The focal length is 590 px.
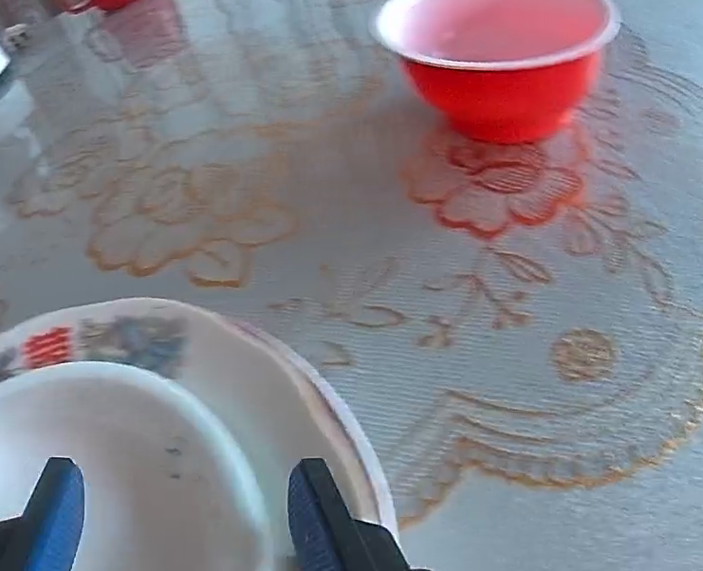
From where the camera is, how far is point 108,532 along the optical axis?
15.6cm

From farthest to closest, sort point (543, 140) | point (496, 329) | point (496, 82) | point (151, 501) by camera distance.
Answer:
point (543, 140), point (496, 82), point (496, 329), point (151, 501)

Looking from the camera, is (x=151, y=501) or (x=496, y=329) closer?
(x=151, y=501)

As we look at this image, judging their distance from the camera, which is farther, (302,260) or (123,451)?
(302,260)

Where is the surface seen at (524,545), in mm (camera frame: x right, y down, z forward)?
(52, 69, 147)

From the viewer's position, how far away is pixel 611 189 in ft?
0.75

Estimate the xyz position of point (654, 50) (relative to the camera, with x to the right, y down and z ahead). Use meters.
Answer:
(0.187, -0.134, 0.290)

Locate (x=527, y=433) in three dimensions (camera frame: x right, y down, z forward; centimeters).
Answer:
(5.6, 4.3, 16.9)

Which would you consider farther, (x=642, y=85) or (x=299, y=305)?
(x=642, y=85)

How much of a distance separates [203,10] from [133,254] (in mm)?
324

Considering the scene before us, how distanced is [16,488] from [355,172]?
0.20 m

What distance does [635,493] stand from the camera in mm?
148

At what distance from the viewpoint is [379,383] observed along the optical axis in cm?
19.2

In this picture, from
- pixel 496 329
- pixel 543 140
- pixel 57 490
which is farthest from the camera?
pixel 543 140

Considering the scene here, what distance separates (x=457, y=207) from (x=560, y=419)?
0.334 feet

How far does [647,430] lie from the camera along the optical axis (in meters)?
0.16

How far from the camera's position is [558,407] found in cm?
17.2

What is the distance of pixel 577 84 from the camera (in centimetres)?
22.8

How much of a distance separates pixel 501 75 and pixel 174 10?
0.42m

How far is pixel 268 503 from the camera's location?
0.13 metres

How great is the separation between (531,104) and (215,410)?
178mm

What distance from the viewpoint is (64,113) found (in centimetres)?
41.4

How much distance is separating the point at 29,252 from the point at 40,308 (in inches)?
2.18
